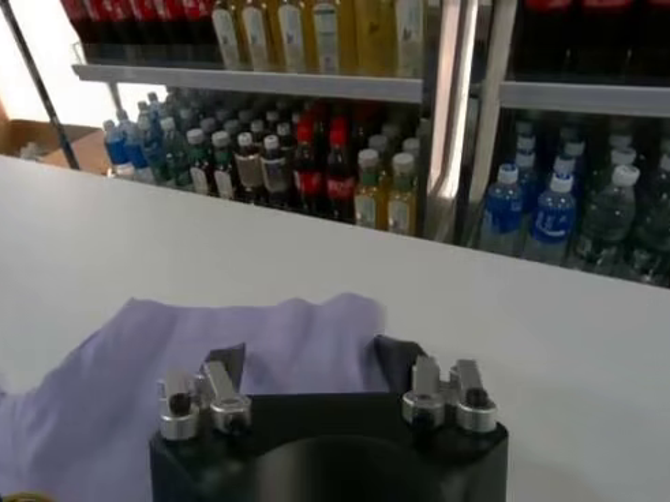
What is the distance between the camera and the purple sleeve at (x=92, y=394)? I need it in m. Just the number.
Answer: 0.219
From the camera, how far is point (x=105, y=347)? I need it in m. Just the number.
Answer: 0.245
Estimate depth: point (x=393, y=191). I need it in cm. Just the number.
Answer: 88.5
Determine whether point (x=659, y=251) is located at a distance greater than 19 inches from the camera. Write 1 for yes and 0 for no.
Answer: 1
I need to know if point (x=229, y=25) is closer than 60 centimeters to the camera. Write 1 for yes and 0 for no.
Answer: 0
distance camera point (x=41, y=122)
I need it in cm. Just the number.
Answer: 217.9
